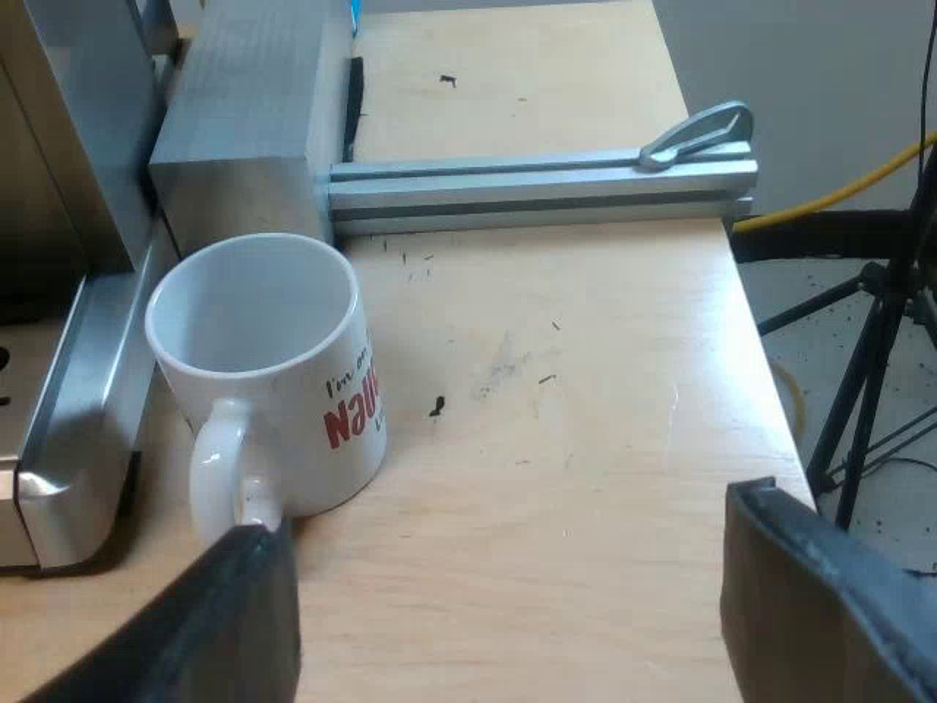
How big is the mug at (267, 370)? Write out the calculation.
Physical size ≈ 12.1 cm
Opposite edges: (234, 237), (304, 514)
Size in the image = √((304 − 234)² + (514 − 237)²) = 286 px
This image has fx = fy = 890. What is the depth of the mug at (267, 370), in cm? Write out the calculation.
Distance from the camera = focal length × physical size ÷ size in the image = 890 × 12.1 ÷ 286 = 37.7 cm
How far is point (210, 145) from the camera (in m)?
0.44
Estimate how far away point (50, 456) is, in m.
0.35
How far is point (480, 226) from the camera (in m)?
0.52
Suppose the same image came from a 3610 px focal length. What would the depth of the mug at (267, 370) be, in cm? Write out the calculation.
Distance from the camera = focal length × physical size ÷ size in the image = 3610 × 12.1 ÷ 286 = 152.7 cm
